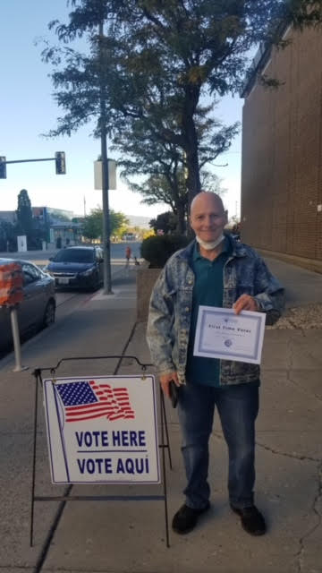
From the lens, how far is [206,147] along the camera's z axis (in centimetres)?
2688

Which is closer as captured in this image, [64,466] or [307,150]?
[64,466]

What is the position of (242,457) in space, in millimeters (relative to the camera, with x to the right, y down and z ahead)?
(462, 963, 2840)

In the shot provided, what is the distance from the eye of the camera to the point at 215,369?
2.74 meters

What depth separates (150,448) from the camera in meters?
2.83

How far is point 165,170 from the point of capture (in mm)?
27547

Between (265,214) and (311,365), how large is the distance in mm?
22902

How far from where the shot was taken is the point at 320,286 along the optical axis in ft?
40.4

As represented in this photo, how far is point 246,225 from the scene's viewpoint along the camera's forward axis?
36938 millimetres

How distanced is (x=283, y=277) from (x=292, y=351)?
800 cm

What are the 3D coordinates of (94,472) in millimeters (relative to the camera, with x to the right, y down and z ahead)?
(-385, 1072, 2902)

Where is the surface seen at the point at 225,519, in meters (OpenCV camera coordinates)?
(0.39, 1.40, 3.02)

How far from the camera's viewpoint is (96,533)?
116 inches

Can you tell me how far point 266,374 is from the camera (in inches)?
231

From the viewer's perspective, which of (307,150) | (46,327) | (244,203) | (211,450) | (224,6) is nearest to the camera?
(211,450)

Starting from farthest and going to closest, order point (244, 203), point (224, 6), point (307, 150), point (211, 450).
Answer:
point (244, 203), point (307, 150), point (224, 6), point (211, 450)

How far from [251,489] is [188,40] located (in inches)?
308

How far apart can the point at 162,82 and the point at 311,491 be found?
8928 millimetres

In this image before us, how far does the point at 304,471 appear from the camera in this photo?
11.8 ft

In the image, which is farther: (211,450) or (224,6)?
(224,6)

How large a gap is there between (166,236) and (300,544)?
835 cm

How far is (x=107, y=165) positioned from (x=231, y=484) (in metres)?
12.0

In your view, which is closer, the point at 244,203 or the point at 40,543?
the point at 40,543
